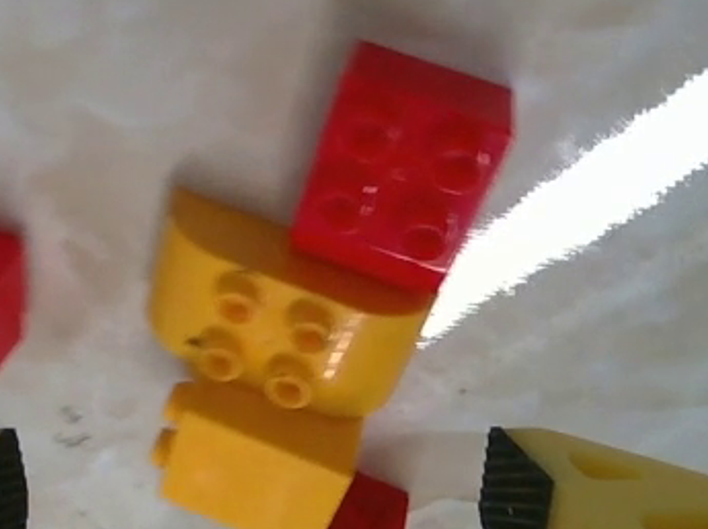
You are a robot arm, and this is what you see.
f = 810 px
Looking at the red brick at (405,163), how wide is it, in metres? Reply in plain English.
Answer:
The span of the red brick at (405,163) from edge to edge is 0.031 m.
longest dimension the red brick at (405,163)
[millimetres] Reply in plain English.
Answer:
Along its longest axis, the red brick at (405,163) measures 44 mm.
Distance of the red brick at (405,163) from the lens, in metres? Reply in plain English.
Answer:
The range from the camera to the red brick at (405,163) is 0.144 m.
